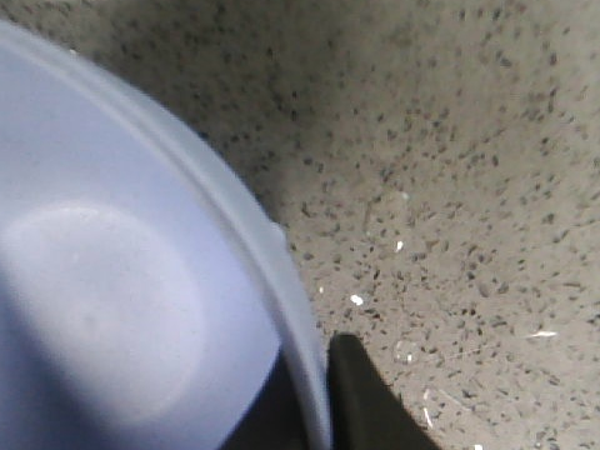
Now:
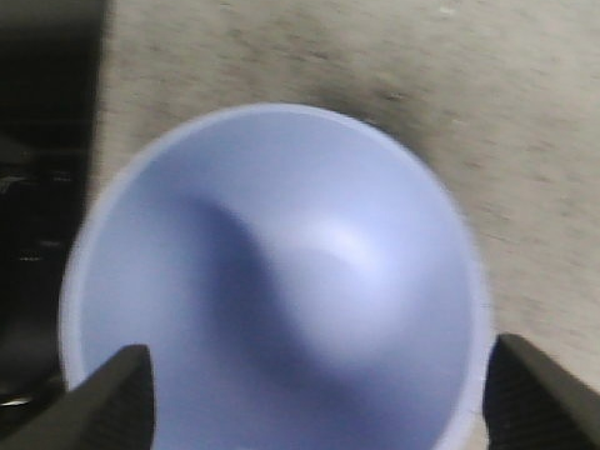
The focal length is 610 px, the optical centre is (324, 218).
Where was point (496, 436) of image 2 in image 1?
on the gripper
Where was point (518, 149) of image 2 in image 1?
[461, 9]
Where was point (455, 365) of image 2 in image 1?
hidden
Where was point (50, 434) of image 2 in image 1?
on the gripper
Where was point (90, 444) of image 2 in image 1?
on the gripper
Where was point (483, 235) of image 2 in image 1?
[406, 150]
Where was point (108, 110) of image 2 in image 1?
out of view
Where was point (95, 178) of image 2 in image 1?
out of view
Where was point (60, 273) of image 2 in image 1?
out of view
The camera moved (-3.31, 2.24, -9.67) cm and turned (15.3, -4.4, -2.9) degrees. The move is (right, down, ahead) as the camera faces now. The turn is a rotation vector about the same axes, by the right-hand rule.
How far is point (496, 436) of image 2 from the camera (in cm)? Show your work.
In image 1: it moves with the camera, so can't triangulate
Depth ≈ 11.3 cm
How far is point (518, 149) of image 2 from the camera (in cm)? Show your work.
In image 1: (461, 9)
Lens distortion: small
Without the rotation = (461, 9) rotated by (-15.3, 4.4, 2.9) degrees = (509, 185)
Shift in y = 185 - 149 = 36 px
Pixels from centre = 185 - 218 = -33 px
Depth = (focal length · move down - pixels from centre · move ahead) / shift = (610 · 2.24 - (-33) · (-9.67)) / 36 = (1366.4 - 319.11) / 36 = 1047.29 / 36 = 29.1 cm
